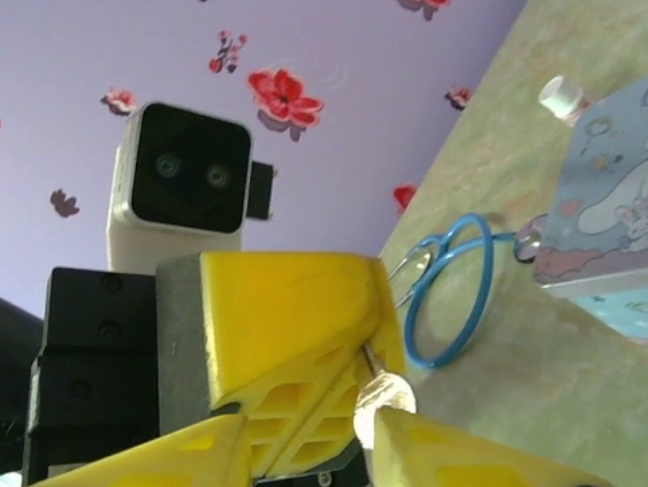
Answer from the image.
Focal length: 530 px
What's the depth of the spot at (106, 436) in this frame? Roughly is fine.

14 centimetres

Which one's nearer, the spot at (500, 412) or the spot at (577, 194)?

the spot at (577, 194)

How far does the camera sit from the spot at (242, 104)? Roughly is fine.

75 centimetres

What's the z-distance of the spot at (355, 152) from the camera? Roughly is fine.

79 centimetres

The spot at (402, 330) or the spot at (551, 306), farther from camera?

the spot at (402, 330)

